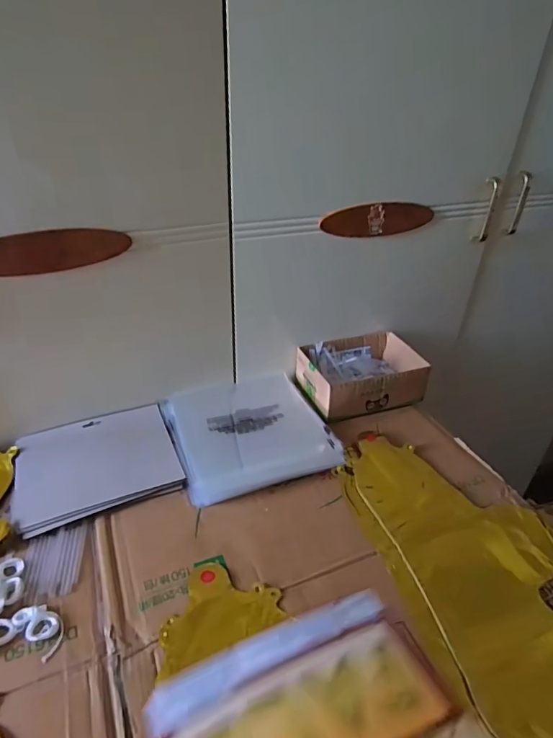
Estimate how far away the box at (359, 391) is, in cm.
75.3
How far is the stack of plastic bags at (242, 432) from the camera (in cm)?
67.9
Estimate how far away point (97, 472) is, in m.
0.599
